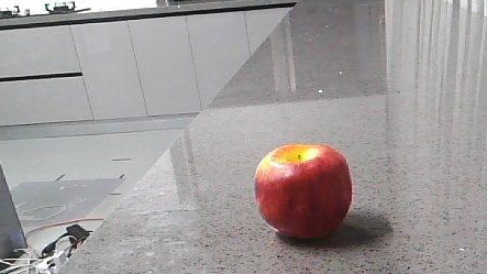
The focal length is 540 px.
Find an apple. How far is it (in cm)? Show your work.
Position in the image: (302, 181)
Endpoints: (255, 191), (351, 191)
Apparent size = 351 - 255 = 96 px
Real size ≈ 6.9 cm
Depth = focal length × real size / apparent size = 540 × 6.9 / 96 = 38.8 cm
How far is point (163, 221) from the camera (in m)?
0.464
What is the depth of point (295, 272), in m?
0.366
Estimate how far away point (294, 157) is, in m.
0.393
